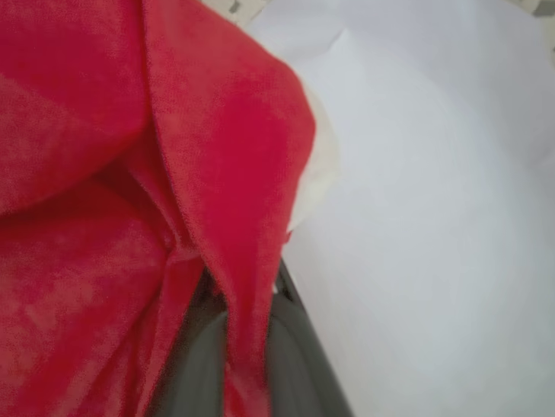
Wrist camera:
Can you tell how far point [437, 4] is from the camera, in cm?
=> 13.4
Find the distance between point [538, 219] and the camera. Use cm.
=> 14.5
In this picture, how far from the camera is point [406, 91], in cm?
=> 15.0
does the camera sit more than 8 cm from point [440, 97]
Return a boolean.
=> True
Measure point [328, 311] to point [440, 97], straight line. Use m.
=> 0.096
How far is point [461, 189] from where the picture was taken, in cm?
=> 15.3
